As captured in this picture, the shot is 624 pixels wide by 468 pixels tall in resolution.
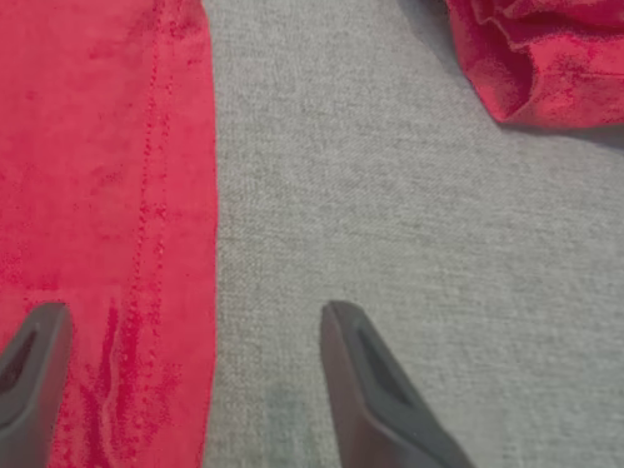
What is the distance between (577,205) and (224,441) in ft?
0.400

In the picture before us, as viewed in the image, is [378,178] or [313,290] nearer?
[313,290]

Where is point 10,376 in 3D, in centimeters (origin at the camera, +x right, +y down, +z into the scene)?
(-4.1, 2.0, 7.8)

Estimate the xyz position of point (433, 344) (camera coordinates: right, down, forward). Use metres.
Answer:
(0.024, 0.023, 0.136)

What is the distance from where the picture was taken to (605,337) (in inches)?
6.12

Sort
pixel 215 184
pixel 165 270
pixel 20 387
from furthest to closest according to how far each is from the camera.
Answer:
pixel 215 184 → pixel 165 270 → pixel 20 387

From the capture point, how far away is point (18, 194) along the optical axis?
118 mm

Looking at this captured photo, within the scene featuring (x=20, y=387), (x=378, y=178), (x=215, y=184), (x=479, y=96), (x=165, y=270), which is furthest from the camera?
(x=479, y=96)

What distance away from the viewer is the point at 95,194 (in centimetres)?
12.4

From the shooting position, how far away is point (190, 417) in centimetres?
10.4

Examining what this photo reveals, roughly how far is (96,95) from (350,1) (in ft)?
0.361

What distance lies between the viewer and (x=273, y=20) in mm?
197

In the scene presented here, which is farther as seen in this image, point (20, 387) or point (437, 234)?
point (437, 234)

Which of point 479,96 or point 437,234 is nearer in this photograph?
point 437,234

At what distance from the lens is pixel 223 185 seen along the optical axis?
0.472 ft

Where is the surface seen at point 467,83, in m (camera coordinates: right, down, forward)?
(0.046, -0.046, 0.206)

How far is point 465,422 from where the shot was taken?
0.127 meters

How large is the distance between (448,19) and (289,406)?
0.536 ft

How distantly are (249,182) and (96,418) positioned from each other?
0.228ft

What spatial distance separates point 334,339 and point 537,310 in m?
0.070

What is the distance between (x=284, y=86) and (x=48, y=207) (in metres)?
0.081

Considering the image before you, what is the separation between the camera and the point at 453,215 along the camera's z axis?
0.537 feet

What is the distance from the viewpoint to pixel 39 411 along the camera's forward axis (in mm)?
75
